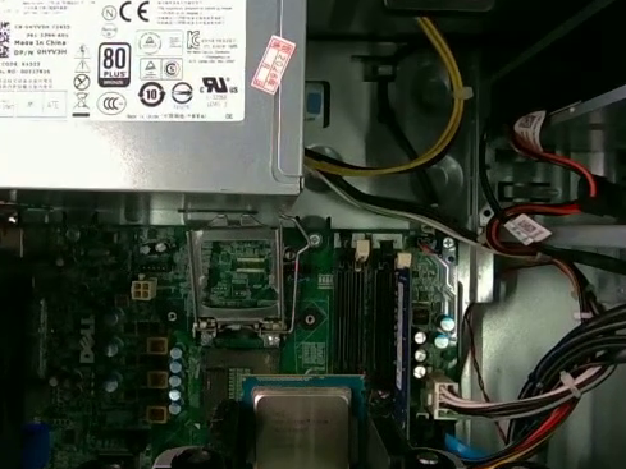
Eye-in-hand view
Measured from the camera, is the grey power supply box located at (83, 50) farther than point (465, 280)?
no
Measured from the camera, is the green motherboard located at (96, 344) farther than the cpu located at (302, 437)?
yes
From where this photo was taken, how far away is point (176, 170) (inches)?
5.3 inches
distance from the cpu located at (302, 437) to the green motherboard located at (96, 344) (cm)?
16.4 centimeters
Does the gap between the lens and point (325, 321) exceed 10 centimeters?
yes
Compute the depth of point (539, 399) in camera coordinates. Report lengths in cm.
23.3 centimeters
